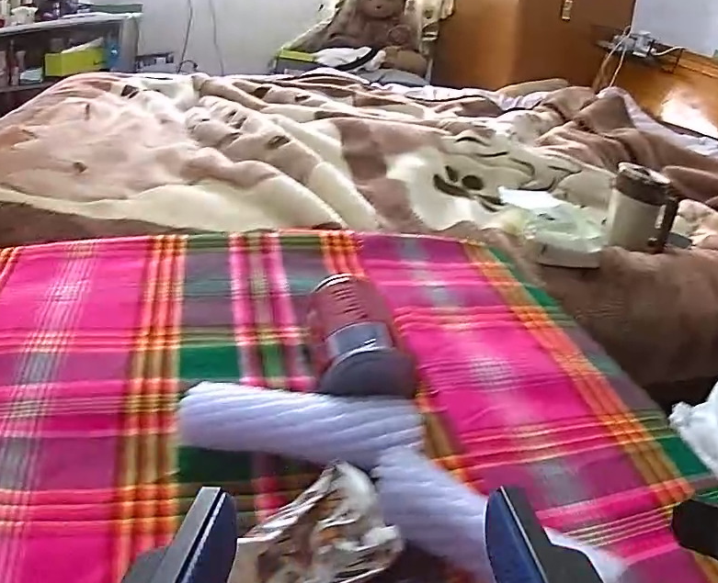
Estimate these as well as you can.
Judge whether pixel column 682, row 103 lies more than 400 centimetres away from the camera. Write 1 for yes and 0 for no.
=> 0
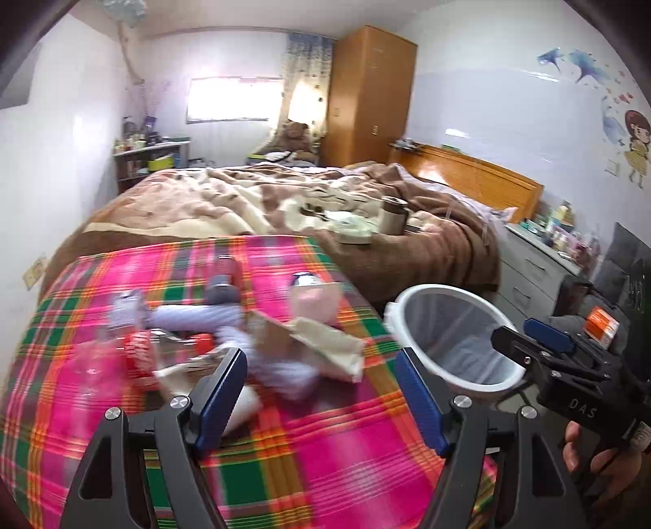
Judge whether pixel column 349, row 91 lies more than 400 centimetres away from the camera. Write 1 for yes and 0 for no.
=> 0
